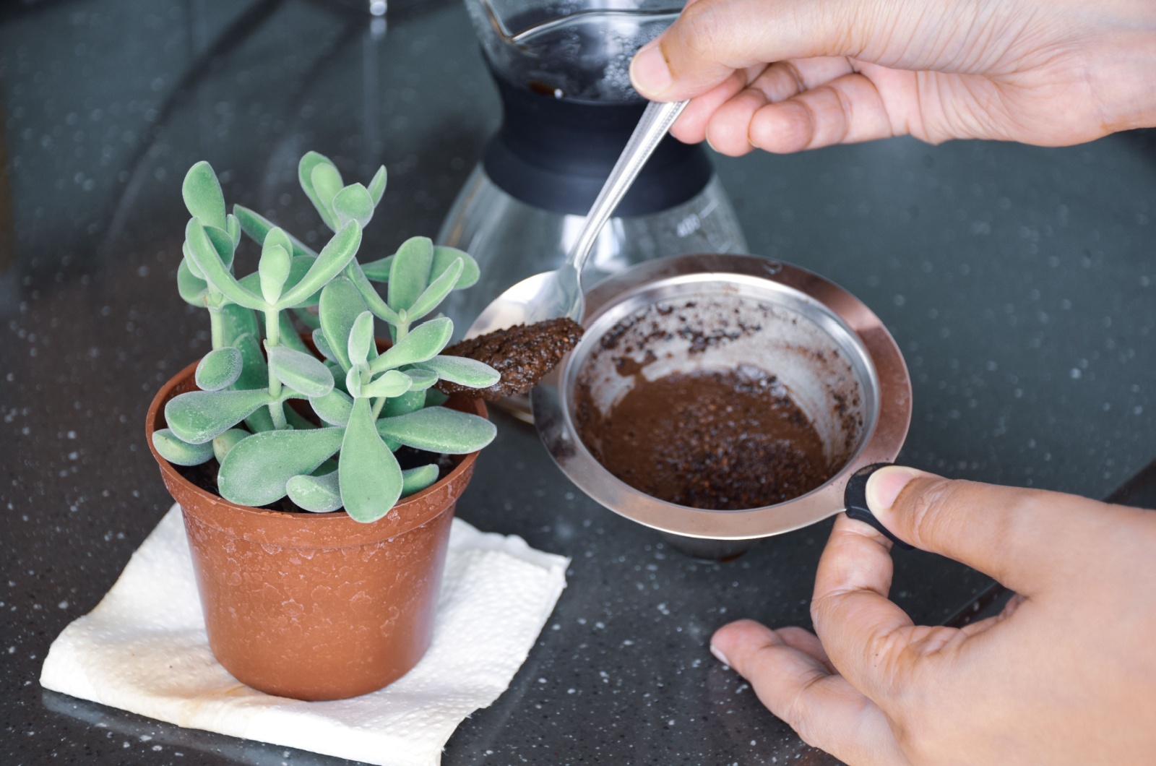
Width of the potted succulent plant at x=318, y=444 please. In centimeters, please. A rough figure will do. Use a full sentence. To grasp the potted succulent plant at x=318, y=444, the gripper must open about 9 cm.
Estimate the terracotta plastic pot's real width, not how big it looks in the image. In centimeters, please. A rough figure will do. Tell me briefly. The terracotta plastic pot is approximately 10 cm in width.
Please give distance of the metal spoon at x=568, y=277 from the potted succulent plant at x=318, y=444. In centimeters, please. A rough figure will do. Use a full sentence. The 3D distance between the metal spoon at x=568, y=277 and the potted succulent plant at x=318, y=444 comes to 14 cm.
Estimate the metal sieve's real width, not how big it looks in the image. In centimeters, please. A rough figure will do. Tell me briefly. The metal sieve measures 12 cm across.
